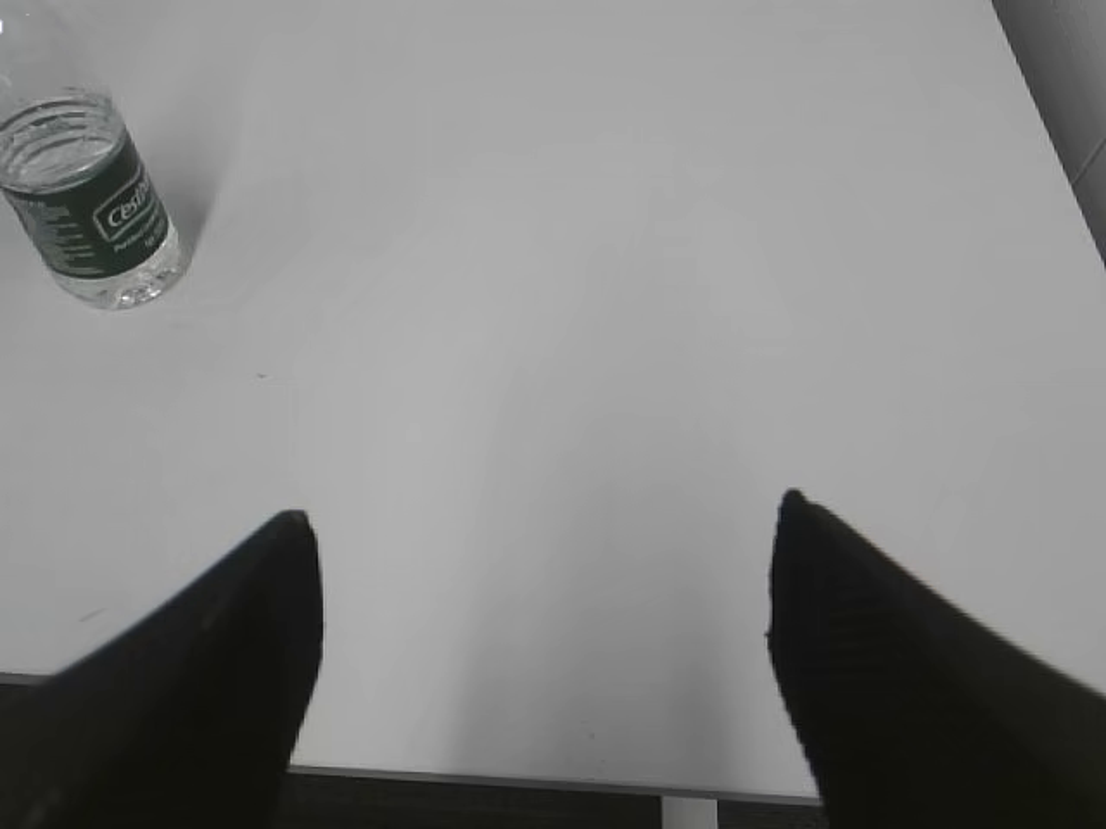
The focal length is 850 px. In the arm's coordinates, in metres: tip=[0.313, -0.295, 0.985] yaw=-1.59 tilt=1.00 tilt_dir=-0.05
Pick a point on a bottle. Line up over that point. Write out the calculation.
Bottle: pixel (75, 182)
Where the gripper would land: (508, 782)
Error right in the picture ~ -0.179 m
Error up in the picture ~ 0.215 m
Picture right, in the arm's axes = (cos(yaw), sin(yaw)) = (cos(-1.59), sin(-1.59)) = (-0.019, -1.000)
Picture up, in the arm's axes = (-sin(yaw), cos(yaw)) = (1.000, -0.019)
Move = error right * picture right + error up * picture up = -0.179 * (-0.019, -1.000) + 0.215 * (1.000, -0.019) = (0.218, 0.175) m
Target = tip + move = (0.313, -0.295) + (0.218, 0.175) = (0.531, -0.120) m
Distance to move = sqrt(0.218**2 + 0.175**2) = 0.280 m
Lined up before the move (within 0.02 m)? 0.280 >= 0.02, so no
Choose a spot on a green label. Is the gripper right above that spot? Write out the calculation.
Green label: pixel (94, 228)
Where the gripper would land: (508, 782)
Error right in the picture ~ -0.179 m
Error up in the picture ~ 0.211 m
Picture right, in the arm's axes = (cos(yaw), sin(yaw)) = (cos(-1.59), sin(-1.59)) = (-0.019, -1.000)
Picture up, in the arm's axes = (-sin(yaw), cos(yaw)) = (1.000, -0.019)
Move = error right * picture right + error up * picture up = -0.179 * (-0.019, -1.000) + 0.211 * (1.000, -0.019) = (0.214, 0.175) m
Target = tip + move = (0.313, -0.295) + (0.214, 0.175) = (0.527, -0.120) m
Distance to move = sqrt(0.214**2 + 0.175**2) = 0.276 m
Lined up (within 0.02 m)? 0.276 >= 0.02, so no
